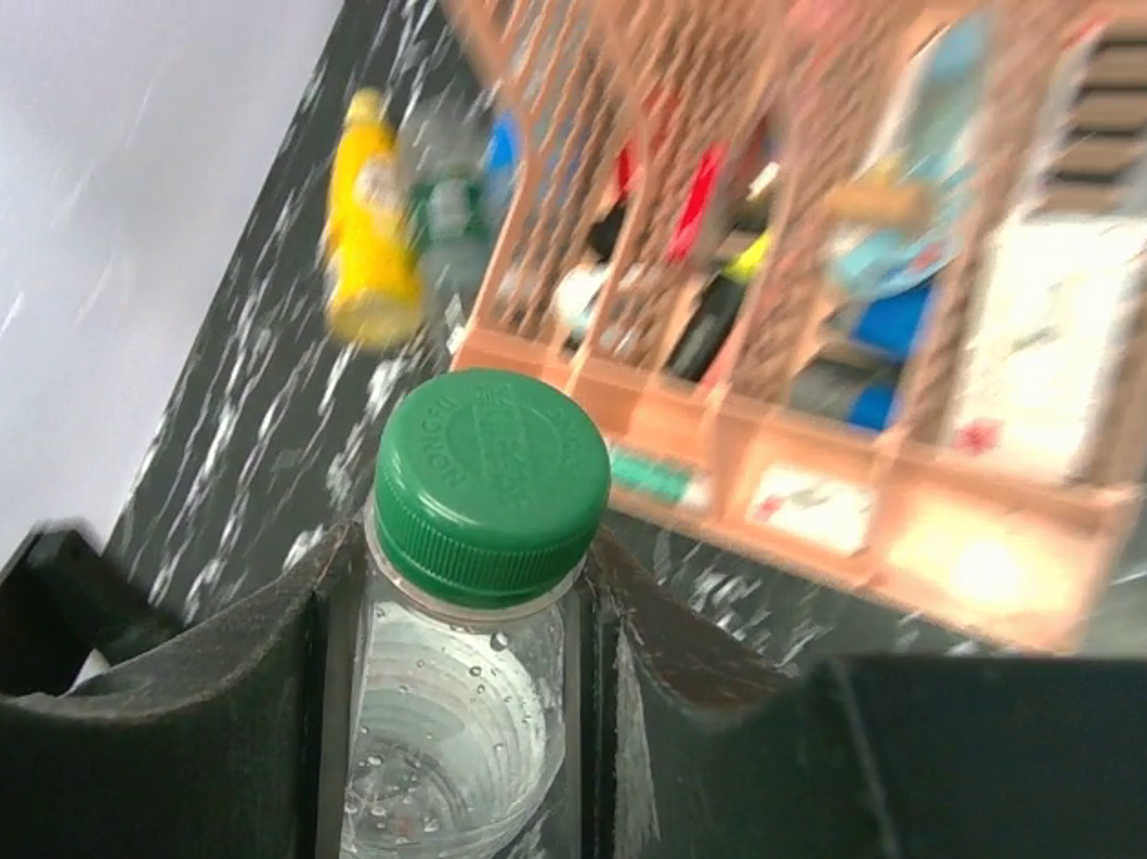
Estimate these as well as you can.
Question: Keeping the peach-orange slotted organizer at (954, 511) where it is, which way must the yellow-capped bottle be moved to reach it, right or left?
Answer: right

Question: Imagine someone sliding the peach-orange slotted organizer at (954, 511) over to the green screw cap at (493, 455). Right or left, in the image?
Answer: left

Question: Which way does the yellow-capped bottle have to go in the picture to reach the peach-orange slotted organizer at (954, 511)? Up or down?
Answer: down

Question: From where the camera sits, is the green screw cap at (493, 455) farther or closer than the peach-orange slotted organizer at (954, 511)?
Answer: closer

Question: which direction in depth does the green screw cap at (493, 455) travel to get to the yellow-capped bottle: farther from the camera or closer to it?
Answer: farther

